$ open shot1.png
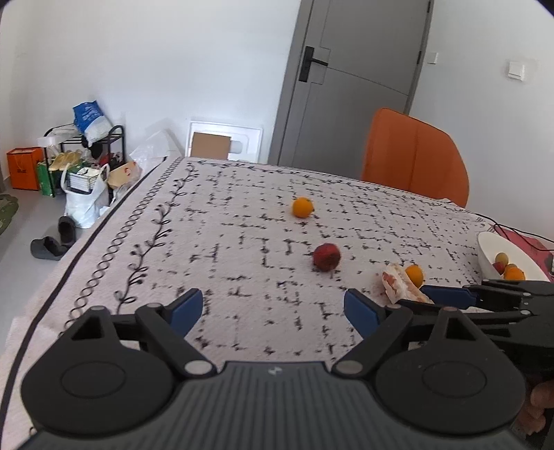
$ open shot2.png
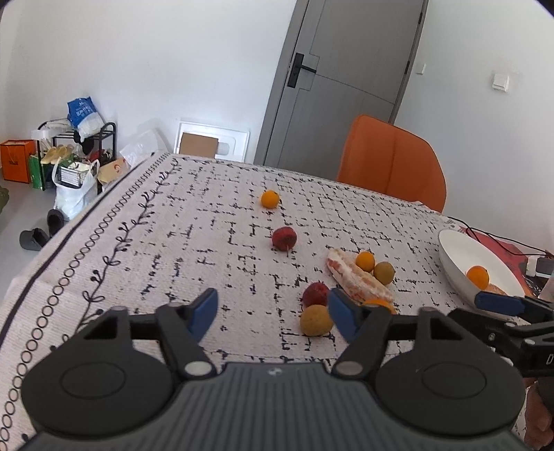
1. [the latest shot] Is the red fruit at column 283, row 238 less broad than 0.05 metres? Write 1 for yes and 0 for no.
1
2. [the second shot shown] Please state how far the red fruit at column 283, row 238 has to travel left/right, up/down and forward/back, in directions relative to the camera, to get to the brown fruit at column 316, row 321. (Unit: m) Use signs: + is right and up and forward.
(0.023, -0.061, -0.075)
